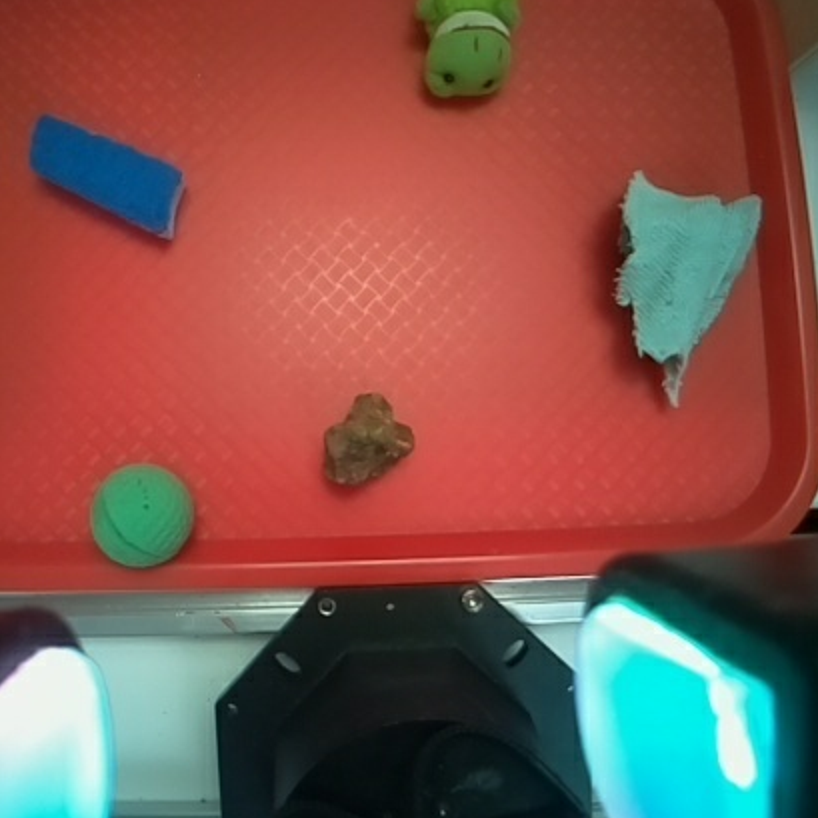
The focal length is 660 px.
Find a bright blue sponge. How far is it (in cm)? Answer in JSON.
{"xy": [107, 175], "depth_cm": 27.2}
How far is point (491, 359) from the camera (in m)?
0.288
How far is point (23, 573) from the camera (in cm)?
26.8
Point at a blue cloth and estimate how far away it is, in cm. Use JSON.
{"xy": [681, 273], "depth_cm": 25.6}
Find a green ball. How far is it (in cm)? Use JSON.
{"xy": [145, 515], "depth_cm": 25.3}
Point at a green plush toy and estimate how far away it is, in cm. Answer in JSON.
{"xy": [469, 23], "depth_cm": 26.1}
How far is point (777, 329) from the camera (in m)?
0.285
